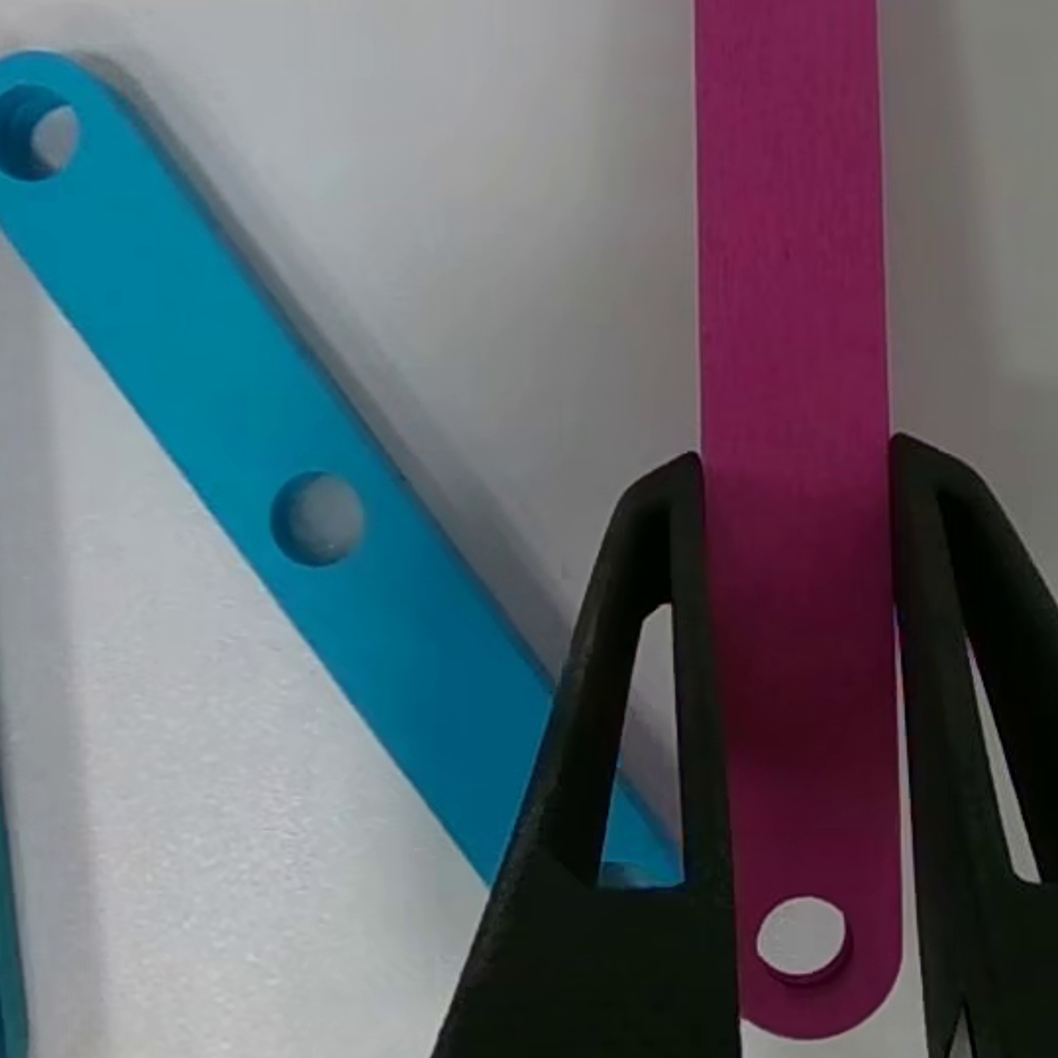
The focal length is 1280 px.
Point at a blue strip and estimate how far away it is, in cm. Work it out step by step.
Pixel: (254, 452)
Edge pixels: (203, 499), (348, 391)
Apparent size = √((348 - 203)² + (499 - 391)²) = 181 px
Actual size ≈ 1.9 cm
Distance from the camera = focal length × actual size / apparent size = 1280 × 1.9 / 181 = 13.4 cm
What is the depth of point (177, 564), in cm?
14.1
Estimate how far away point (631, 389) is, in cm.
13.6
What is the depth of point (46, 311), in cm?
14.1
